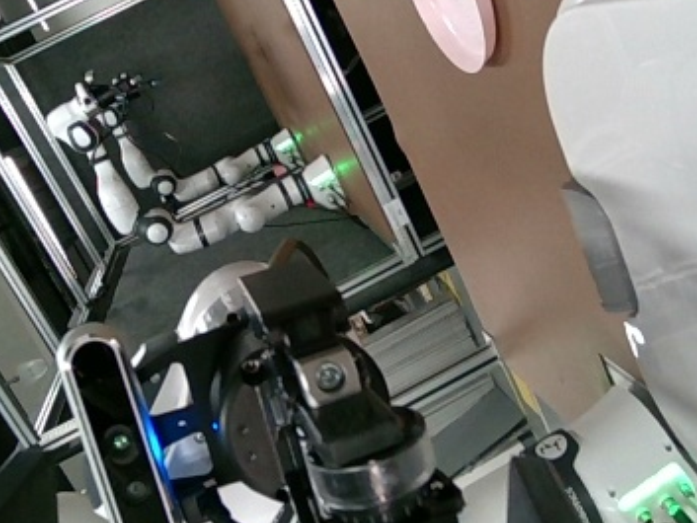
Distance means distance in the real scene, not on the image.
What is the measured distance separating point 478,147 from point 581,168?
692 mm

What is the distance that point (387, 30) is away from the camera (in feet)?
3.701

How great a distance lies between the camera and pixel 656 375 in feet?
1.129

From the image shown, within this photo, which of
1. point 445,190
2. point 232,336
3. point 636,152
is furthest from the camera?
point 445,190

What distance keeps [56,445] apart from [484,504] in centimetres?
161.7

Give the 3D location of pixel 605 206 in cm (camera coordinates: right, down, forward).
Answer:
(10.5, -2.3, 31.2)

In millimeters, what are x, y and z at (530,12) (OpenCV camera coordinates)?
(159, -218, 655)

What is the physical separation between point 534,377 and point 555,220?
57.9cm

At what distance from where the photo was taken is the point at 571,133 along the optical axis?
12.16 inches

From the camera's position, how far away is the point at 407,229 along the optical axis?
223.7cm

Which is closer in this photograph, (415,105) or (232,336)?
(232,336)

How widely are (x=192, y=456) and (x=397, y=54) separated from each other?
0.926 meters

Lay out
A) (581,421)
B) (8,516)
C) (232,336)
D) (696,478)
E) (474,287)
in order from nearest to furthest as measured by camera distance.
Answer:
(8,516) < (232,336) < (696,478) < (581,421) < (474,287)

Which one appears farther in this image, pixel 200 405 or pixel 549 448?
pixel 549 448

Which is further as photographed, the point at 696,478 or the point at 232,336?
the point at 696,478

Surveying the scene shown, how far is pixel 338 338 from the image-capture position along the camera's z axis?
9.97 inches

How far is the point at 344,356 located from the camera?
9.63 inches

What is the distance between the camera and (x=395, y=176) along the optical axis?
2.214m

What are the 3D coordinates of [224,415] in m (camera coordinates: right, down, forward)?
(-0.049, 0.060, 0.308)

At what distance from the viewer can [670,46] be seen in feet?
0.720

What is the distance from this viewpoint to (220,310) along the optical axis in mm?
315

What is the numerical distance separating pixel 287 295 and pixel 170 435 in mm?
99

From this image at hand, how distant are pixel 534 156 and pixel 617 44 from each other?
589mm
